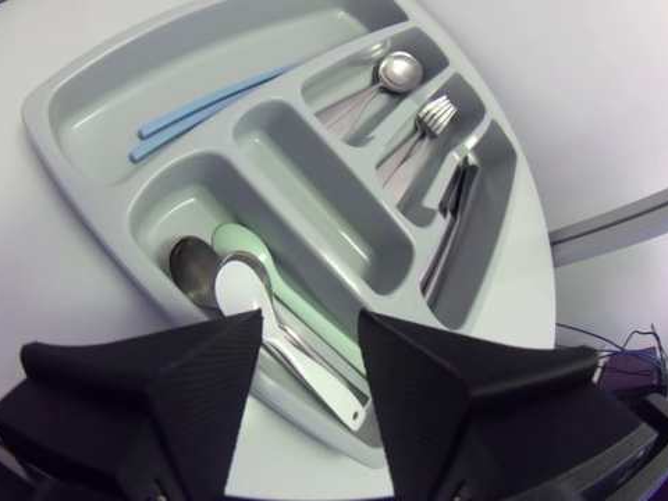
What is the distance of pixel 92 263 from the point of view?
0.12m

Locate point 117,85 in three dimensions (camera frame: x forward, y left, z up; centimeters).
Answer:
(13.7, 12.8, 9.8)

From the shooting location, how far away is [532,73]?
46.8cm

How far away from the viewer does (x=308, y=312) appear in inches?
7.18

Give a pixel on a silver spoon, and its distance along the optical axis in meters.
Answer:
[247, 290], 0.150 meters

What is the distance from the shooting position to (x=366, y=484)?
7.00 inches

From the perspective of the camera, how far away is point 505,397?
0.04 m

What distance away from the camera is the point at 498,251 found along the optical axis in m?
0.23

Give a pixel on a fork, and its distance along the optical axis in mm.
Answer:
(434, 114), 301 mm

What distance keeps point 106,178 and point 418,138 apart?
264mm

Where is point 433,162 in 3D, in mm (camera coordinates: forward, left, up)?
(279, -94, 82)

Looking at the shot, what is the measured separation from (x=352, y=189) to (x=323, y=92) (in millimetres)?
108

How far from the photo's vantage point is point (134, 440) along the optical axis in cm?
3.0

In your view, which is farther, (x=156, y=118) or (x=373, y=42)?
(x=373, y=42)

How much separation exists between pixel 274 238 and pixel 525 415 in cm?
14.0

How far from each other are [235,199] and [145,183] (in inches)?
1.89

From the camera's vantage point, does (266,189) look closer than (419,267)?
Yes

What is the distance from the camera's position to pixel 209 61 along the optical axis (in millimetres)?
187

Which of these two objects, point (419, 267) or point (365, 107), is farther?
point (365, 107)
